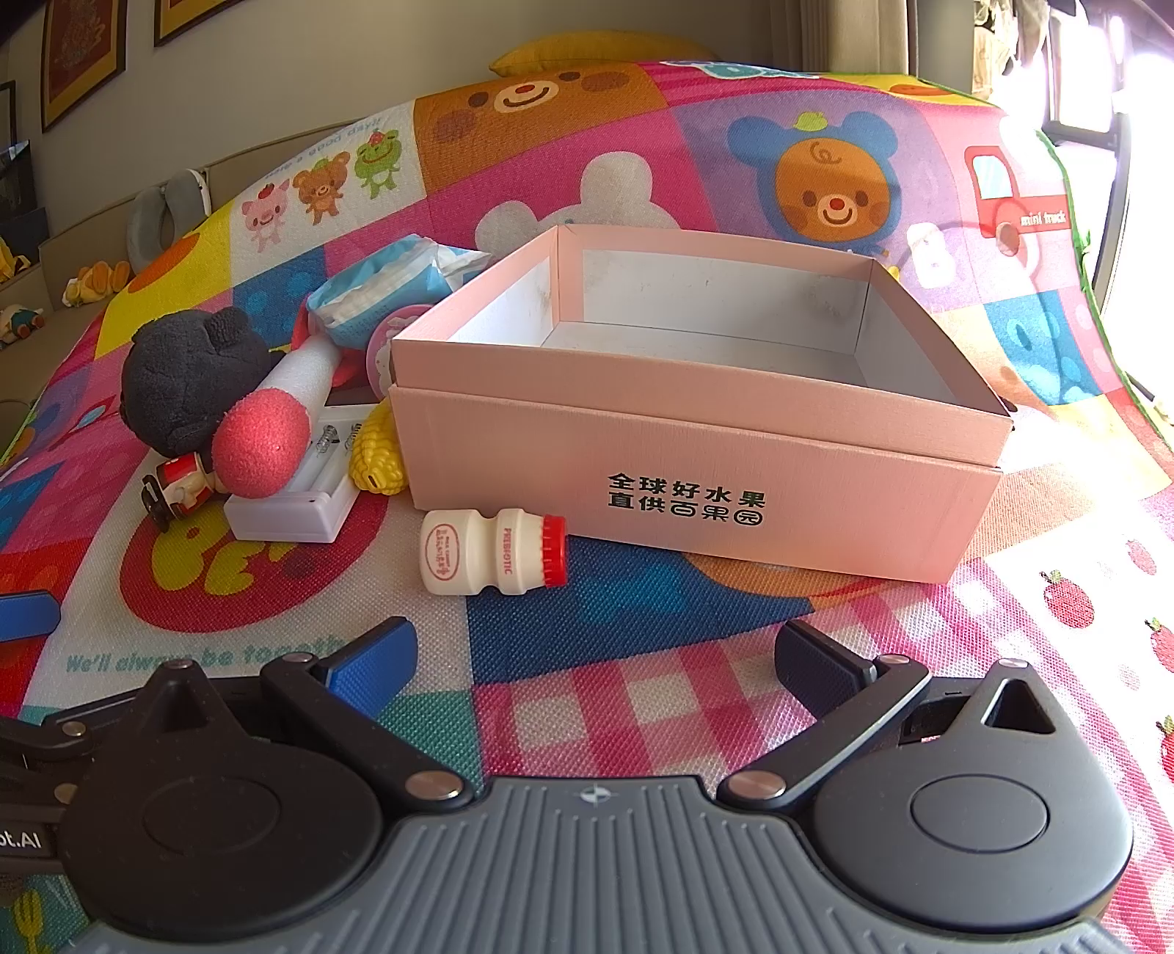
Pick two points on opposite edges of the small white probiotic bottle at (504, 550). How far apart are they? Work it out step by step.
Actual span: about 4.2 cm
Opposite edges: (419, 552), (565, 550)
Span in the image = sqrt((565 - 419)^2 + (552 - 550)^2) = 146 px
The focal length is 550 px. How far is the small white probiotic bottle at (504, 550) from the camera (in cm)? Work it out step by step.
Depth = focal length * actual span / span in the image = 550 * 4.2 / 146 = 15.8 cm
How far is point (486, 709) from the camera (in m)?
0.135
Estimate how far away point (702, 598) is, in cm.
16.5
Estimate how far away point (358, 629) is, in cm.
15.2
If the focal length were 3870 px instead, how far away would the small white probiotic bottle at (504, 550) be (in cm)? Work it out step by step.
Depth = focal length * actual span / span in the image = 3870 * 4.2 / 146 = 111.3 cm
